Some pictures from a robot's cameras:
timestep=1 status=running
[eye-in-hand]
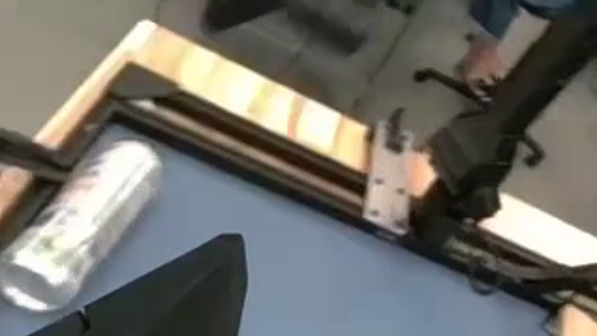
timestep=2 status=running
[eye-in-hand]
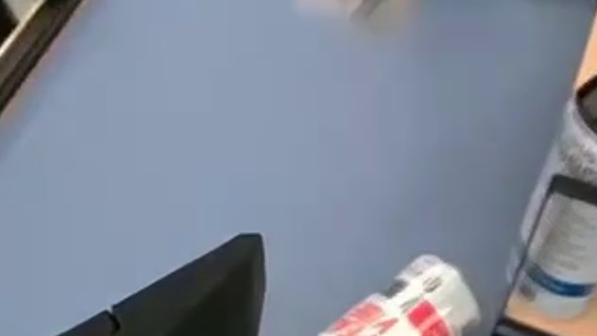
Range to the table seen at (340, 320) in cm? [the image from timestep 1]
61.6 cm.

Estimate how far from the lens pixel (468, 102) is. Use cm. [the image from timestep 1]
245.9 cm.

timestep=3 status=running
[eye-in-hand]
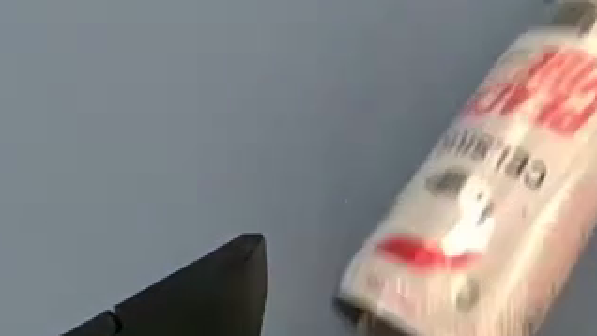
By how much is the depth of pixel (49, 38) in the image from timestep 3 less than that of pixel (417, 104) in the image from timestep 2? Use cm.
30.6 cm.

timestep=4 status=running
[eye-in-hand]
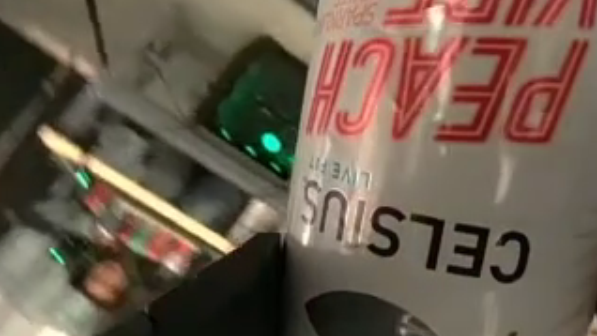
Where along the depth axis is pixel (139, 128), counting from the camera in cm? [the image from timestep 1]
66.0 cm.

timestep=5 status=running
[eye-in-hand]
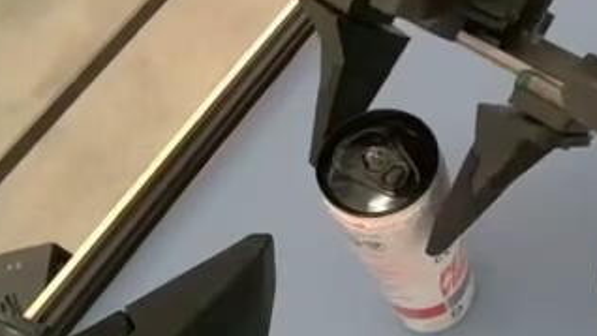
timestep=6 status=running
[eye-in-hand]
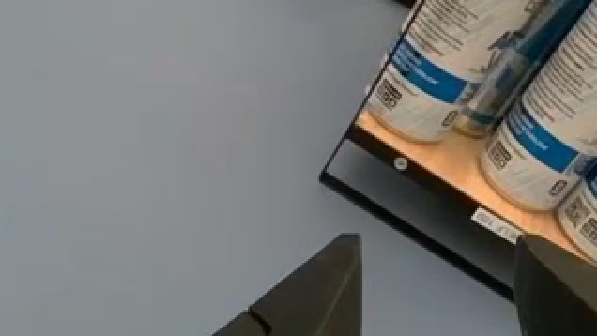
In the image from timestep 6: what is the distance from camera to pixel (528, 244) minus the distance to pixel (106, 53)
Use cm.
-25.9 cm.

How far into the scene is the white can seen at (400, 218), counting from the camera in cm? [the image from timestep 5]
26.1 cm.

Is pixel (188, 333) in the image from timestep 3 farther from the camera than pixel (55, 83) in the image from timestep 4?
No.

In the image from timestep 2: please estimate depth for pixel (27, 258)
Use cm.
46.6 cm.

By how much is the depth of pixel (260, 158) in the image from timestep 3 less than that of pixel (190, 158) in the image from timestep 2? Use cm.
29.3 cm.

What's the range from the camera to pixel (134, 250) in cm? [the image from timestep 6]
26.0 cm.

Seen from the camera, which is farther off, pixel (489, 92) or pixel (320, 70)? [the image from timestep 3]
Pixel (320, 70).

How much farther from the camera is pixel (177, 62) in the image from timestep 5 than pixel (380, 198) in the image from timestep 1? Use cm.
117.8 cm.

